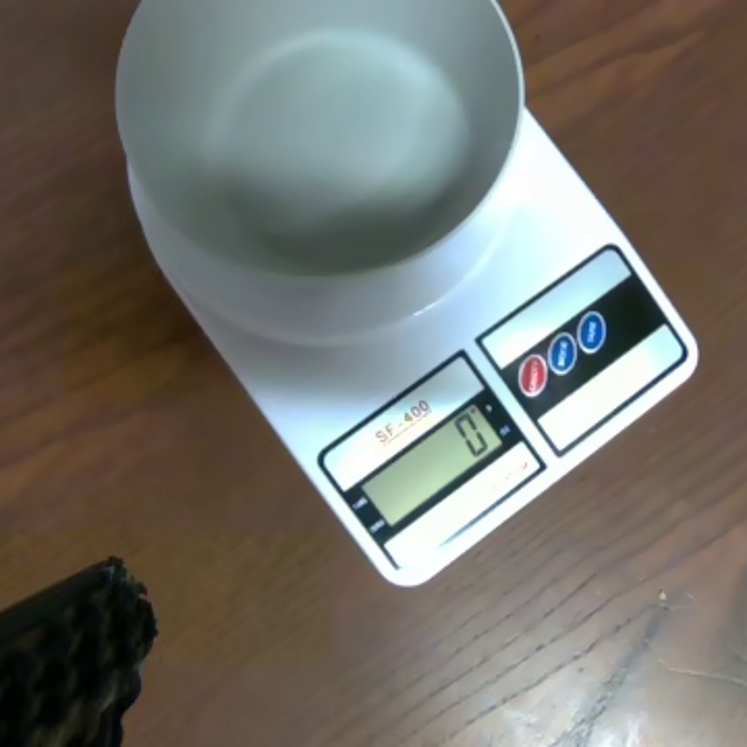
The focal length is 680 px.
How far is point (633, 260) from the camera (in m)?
0.264
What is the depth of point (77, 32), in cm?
28.1
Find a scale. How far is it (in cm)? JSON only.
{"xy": [443, 405], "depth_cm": 25.1}
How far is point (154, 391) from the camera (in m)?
0.263
